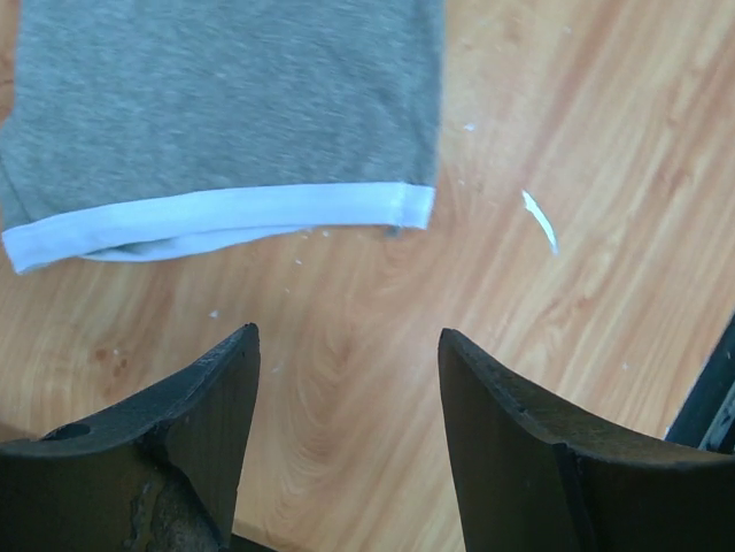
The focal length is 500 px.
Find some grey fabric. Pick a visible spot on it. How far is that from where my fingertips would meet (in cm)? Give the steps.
Where the fingertips would meet: at (348, 339), depth ≈ 14.9 cm
Grey fabric: at (187, 94), depth ≈ 20.7 cm
Ahead = object depth − fingertip depth = 20.7 − 14.9 = 5.8 cm
Right of the fingertips ≈ -6.8 cm
Down from the fingertips ≈ -9.5 cm
Straight-line distance = √(ahead² + right² + down²) = √(5.8² + (-6.8)² + (-9.5)²) = 13.0 cm
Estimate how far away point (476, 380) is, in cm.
10.5
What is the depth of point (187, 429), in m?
0.08
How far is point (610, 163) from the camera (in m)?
0.23
